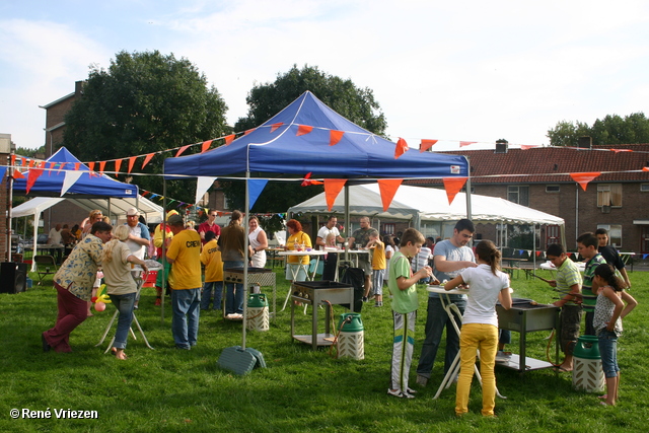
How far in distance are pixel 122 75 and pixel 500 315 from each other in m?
26.3

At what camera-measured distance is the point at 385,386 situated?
5.34 metres

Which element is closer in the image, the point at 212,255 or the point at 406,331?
the point at 406,331

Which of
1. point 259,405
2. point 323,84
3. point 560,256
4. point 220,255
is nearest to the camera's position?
point 259,405

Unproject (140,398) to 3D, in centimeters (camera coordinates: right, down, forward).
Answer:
(-167, 164, 489)

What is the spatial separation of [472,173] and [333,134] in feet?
110

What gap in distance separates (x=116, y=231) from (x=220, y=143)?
22466 mm

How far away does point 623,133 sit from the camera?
159ft

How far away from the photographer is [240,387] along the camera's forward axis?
5238mm

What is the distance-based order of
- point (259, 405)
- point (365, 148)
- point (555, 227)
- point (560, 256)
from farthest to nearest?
point (555, 227), point (365, 148), point (560, 256), point (259, 405)

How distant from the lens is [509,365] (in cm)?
571

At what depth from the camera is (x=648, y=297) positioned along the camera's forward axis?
13008 millimetres

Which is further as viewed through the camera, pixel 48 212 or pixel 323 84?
pixel 48 212

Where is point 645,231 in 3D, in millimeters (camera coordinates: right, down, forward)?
(21031, 997, 35344)

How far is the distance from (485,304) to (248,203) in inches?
114

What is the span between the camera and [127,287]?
238 inches

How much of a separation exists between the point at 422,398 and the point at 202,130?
86.7 feet

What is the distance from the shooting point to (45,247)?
60.2ft

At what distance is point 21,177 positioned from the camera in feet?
40.3

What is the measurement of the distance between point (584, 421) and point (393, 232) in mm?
34021

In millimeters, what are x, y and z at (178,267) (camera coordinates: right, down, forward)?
(-1765, 615, 6543)

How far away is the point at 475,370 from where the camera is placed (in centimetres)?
502

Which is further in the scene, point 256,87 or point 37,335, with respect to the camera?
point 256,87
